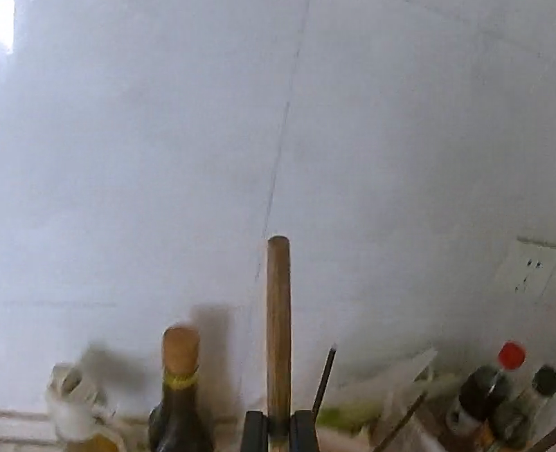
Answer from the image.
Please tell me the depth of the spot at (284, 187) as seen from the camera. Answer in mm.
331

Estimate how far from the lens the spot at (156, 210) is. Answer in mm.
323

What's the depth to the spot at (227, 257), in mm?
358

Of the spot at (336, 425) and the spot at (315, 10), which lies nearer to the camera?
spot at (315, 10)

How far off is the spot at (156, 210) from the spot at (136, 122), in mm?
73

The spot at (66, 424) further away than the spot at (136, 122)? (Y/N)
Y

